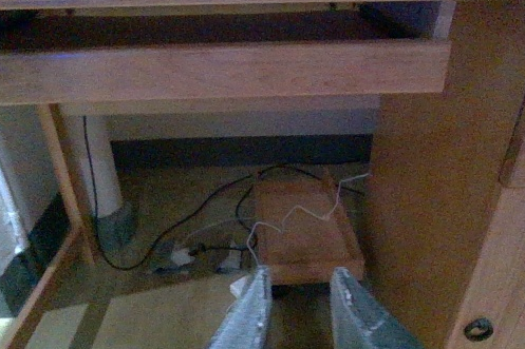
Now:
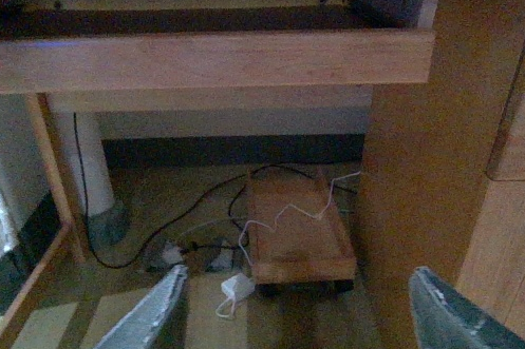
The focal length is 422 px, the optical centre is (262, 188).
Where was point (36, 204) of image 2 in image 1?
[45, 206]
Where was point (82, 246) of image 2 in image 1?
[92, 248]
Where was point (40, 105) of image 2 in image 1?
[51, 111]
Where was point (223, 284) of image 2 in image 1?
[232, 285]
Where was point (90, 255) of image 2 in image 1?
[99, 257]
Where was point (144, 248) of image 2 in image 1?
[152, 249]
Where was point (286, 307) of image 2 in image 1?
[295, 308]
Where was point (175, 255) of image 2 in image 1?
[184, 256]
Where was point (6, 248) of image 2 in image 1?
[17, 250]
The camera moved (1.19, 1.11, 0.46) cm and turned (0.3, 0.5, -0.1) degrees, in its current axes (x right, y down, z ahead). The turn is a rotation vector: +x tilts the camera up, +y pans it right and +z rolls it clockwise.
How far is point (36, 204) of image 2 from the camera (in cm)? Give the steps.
Match in image 1: (45, 206)
Lens distortion: small
With the camera's turn undone = (45, 206) rotated by (-0.3, -0.5, 0.1) degrees = (40, 208)
Disparity in x = 40 - 36 = 4 px, too small to triangulate
Depth ≈ 112.5 cm
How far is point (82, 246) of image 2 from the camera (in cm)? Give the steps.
Match in image 1: (92, 248)
Lens distortion: small
With the camera's turn undone = (92, 248) rotated by (-0.3, -0.5, 0.1) degrees = (87, 250)
Disparity in x = 87 - 82 = 5 px, too small to triangulate
Depth ≈ 118.1 cm
